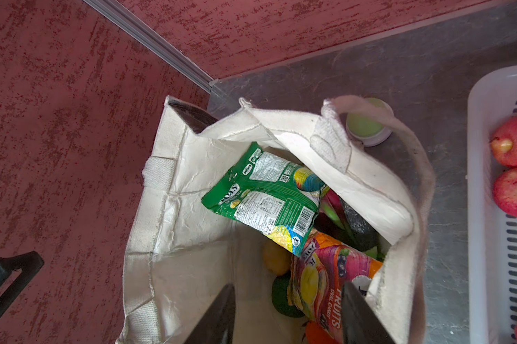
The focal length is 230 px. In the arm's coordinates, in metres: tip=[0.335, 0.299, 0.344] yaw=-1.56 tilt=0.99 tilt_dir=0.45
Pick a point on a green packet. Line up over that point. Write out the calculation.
Green packet: pixel (268, 192)
Where the gripper would land: (399, 275)
Gap right in the picture: about -0.132 m
Gap up in the picture: about 0.104 m
Picture right, in the arm's axes = (cos(yaw), sin(yaw)) = (cos(-1.56), sin(-1.56)) = (0.011, -1.000)
Picture up, in the arm's axes = (-sin(yaw), cos(yaw)) = (1.000, 0.011)
Move = gap right * picture right + gap up * picture up = -0.132 * (0.011, -1.000) + 0.104 * (1.000, 0.011) = (0.103, 0.133) m
Goal = tip + move = (0.335, 0.299) + (0.103, 0.133) = (0.438, 0.432) m
Length of the move = sqrt(0.103^2 + 0.133^2) = 0.168 m
Already lined up (within 0.02 m)? 0.168 >= 0.02, so no
